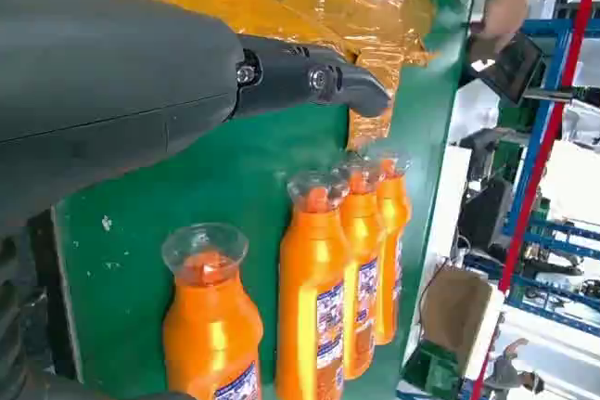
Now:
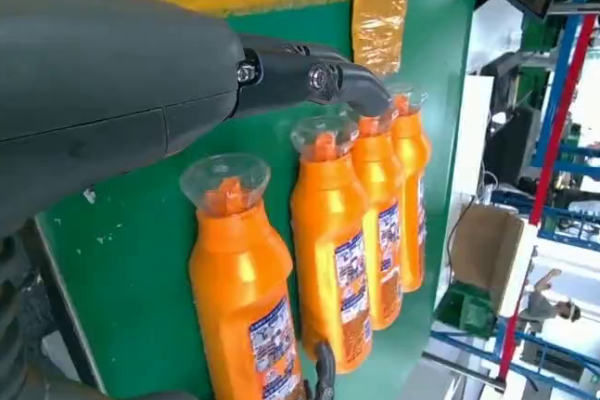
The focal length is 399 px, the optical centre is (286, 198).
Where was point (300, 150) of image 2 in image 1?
[294, 201]
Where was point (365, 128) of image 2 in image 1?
[355, 186]
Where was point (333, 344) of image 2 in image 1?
[306, 388]
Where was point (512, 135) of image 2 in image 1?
[485, 203]
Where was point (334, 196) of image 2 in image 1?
[321, 245]
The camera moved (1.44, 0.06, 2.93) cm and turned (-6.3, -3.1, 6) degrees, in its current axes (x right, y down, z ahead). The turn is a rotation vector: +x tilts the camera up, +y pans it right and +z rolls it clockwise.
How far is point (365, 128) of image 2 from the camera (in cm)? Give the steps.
In image 1: (355, 186)
Lens distortion: small
Without the rotation = (355, 186) rotated by (6.3, 3.1, -6) degrees = (374, 133)
Shift in x = 374 - 365 = 9 px, too small to triangulate
Depth ≈ 41.0 cm
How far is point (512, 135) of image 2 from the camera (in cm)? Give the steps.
In image 1: (485, 203)
Lens distortion: small
Without the rotation = (485, 203) rotated by (6.3, 3.1, -6) degrees = (511, 136)
Shift in x = 511 - 512 = -1 px, too small to triangulate
Depth ≈ 101.9 cm
